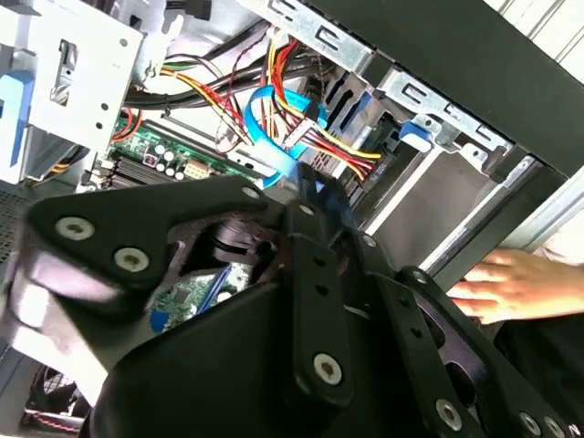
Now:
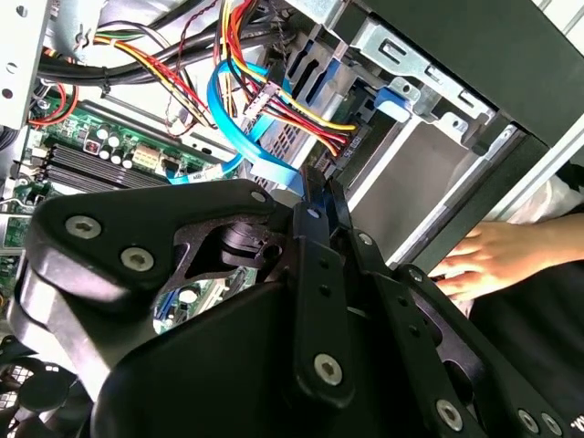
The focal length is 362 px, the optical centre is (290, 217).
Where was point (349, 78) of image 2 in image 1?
[378, 110]
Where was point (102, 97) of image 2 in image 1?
[162, 117]
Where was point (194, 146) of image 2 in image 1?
[238, 161]
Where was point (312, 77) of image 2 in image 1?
[346, 106]
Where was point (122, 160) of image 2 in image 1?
[175, 172]
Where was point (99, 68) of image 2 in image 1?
[162, 95]
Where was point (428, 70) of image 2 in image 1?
[447, 109]
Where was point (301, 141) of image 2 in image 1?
[334, 164]
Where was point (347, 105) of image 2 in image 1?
[375, 134]
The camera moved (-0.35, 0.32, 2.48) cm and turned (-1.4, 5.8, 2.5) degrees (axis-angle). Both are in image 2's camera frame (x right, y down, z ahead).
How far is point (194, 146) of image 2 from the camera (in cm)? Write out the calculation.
Match in image 1: (238, 161)
Lens distortion: small
With the camera's turn undone = (238, 161) rotated by (1.4, -5.8, -2.5) degrees = (197, 154)
Parallax in y = 154 − 146 = 8 px, too small to triangulate
Estimated depth ≈ 31.7 cm
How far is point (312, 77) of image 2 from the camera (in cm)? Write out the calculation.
Match in image 1: (346, 106)
Lens distortion: small
With the camera's turn undone = (346, 106) rotated by (1.4, -5.8, -2.5) degrees = (304, 96)
Parallax in y = 96 − 77 = 19 px
Pixels from centre = 96 − 217 = -121 px
Depth = (focal length × move down − pixels from centre × move ahead) / parallax = (362 × 0.32 − (-121) × 2.48) / 19 = (115.84 − (-300.08)) / 19 = 415.92 / 19 = 21.9 cm
